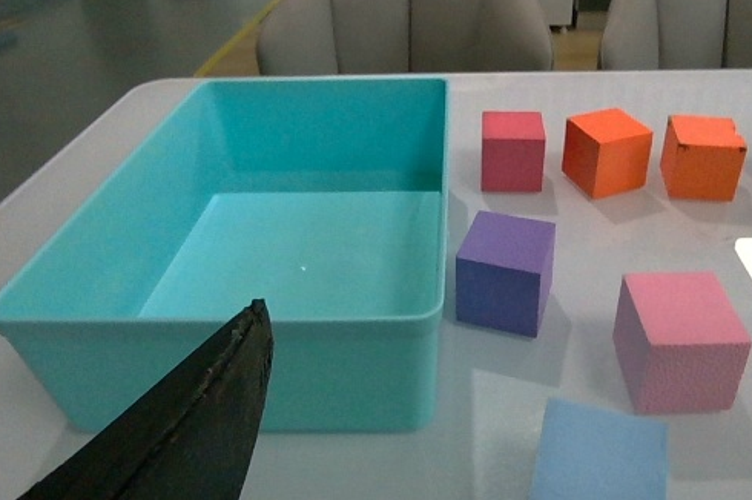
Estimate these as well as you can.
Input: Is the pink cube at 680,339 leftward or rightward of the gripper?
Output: right
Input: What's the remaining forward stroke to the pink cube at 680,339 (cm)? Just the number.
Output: 17.3
